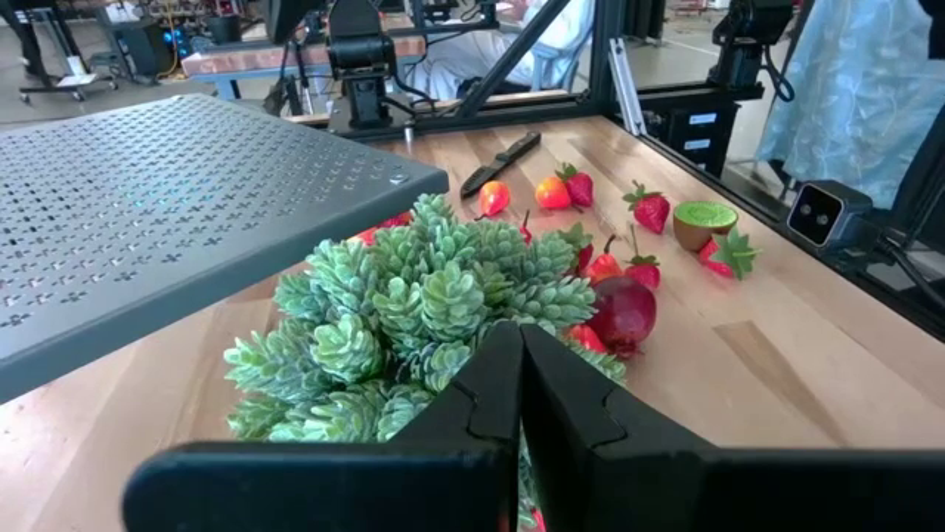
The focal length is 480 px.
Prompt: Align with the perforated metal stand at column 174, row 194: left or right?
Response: Left

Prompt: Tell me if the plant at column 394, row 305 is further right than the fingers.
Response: No

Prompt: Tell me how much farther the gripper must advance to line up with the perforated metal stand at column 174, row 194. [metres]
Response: 0.146 metres

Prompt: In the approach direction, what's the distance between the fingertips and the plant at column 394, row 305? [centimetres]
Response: 5.6 centimetres

